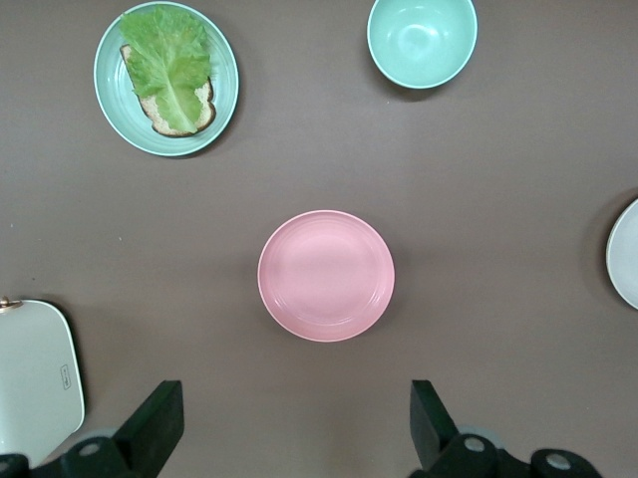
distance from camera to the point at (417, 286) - 23 in
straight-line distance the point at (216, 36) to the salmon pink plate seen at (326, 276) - 14 in
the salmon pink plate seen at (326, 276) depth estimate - 23 in
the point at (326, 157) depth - 22 in
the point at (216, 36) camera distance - 20 in
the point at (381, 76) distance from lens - 21 in
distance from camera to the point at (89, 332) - 24 in
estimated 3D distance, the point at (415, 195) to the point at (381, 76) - 7 in
